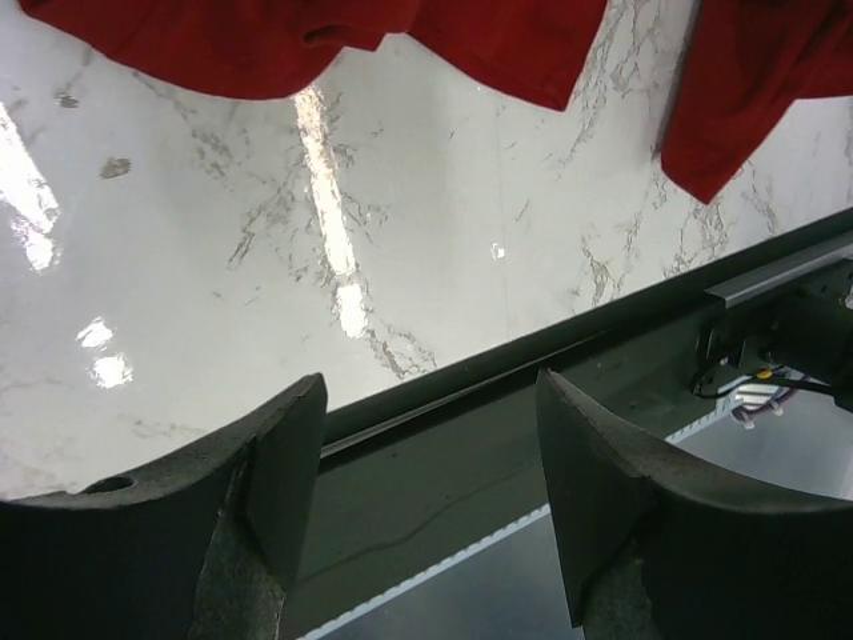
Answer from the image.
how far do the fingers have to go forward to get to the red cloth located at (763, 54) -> 8.4 inches.
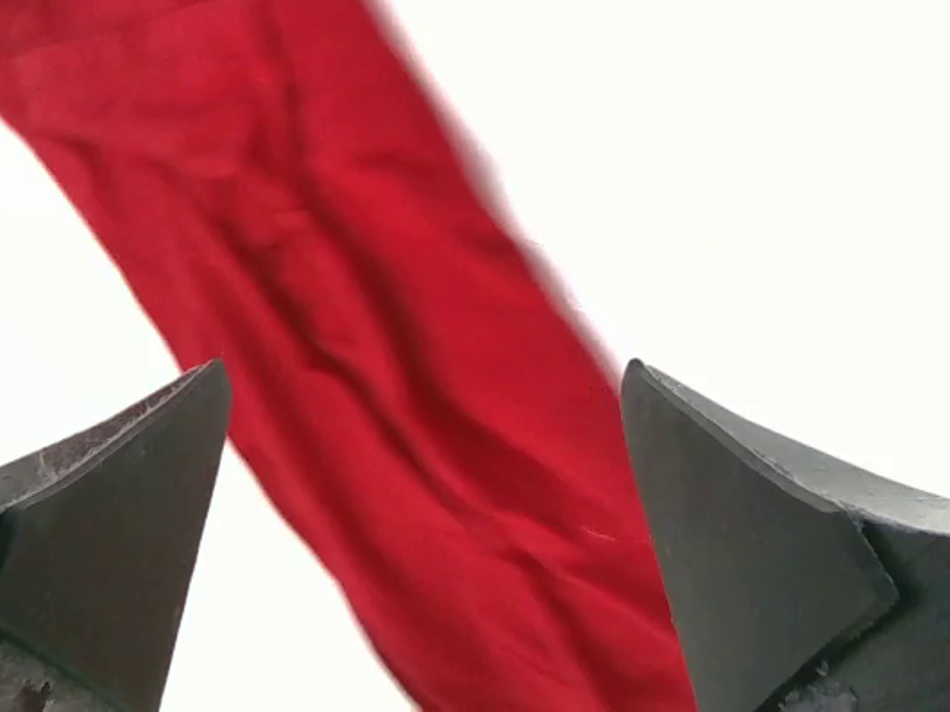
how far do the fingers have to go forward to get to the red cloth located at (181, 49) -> 10.1 inches.
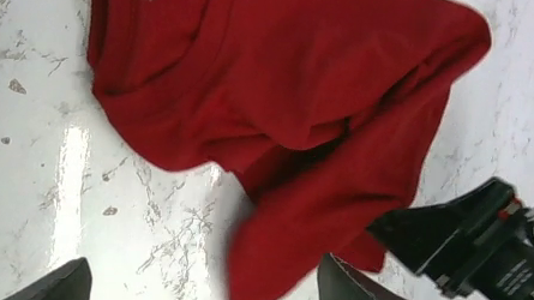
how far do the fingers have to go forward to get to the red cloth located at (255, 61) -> 8.2 inches.
